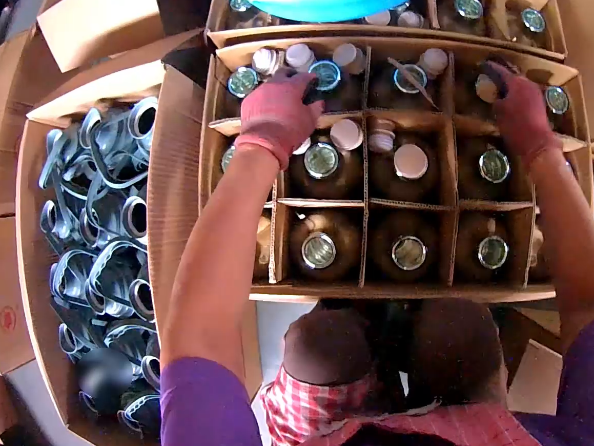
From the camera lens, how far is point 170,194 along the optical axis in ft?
1.363

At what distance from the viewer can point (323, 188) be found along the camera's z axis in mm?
441

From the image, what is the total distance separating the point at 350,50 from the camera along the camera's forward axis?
39.6 centimetres

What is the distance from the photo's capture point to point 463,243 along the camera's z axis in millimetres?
413

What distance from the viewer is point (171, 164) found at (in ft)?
1.348

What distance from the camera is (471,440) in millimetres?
177

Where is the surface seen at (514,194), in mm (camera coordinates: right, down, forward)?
(343, -48, 421)

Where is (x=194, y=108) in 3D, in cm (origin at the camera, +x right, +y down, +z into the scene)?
(-16.2, -17.2, 44.9)

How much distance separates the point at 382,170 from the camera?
0.440 meters

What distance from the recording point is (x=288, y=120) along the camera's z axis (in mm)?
333

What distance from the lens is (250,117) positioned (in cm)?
34.1

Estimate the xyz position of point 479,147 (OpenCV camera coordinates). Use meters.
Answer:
(0.280, -0.121, 0.426)
